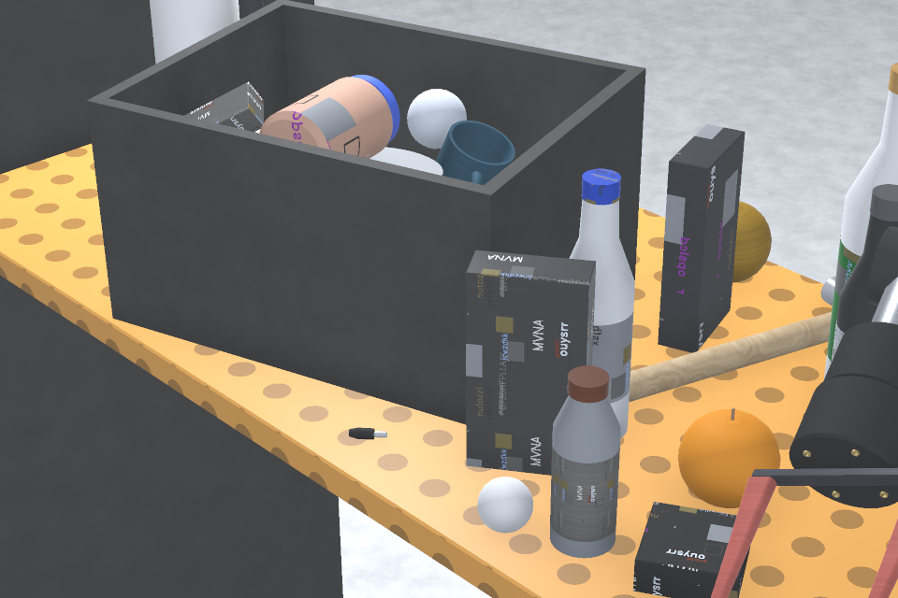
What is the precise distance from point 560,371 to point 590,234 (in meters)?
0.109

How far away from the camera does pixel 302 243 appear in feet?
4.739

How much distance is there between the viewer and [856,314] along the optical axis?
52.23 inches

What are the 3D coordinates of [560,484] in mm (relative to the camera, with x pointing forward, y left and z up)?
(1261, -82, -137)

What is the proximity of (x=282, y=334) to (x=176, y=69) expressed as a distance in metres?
0.275

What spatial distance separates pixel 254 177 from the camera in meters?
1.439

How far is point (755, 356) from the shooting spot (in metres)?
1.508

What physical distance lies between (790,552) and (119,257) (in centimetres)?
66.3

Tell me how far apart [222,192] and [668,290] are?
40.2 cm

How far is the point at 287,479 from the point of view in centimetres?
239.0

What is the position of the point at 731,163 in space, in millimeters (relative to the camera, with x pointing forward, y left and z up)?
(1502, -247, 119)

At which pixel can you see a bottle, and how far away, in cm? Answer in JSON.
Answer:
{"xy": [585, 467], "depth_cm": 124.4}

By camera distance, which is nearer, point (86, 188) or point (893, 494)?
point (893, 494)

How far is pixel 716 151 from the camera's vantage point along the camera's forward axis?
1.479 m

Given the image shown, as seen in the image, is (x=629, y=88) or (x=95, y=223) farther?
(x=95, y=223)

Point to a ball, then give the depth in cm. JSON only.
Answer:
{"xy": [505, 505], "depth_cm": 128.6}

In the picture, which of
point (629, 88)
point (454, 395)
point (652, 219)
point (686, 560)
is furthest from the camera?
point (652, 219)

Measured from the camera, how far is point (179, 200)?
149.4 cm

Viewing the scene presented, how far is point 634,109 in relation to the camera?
1553 mm
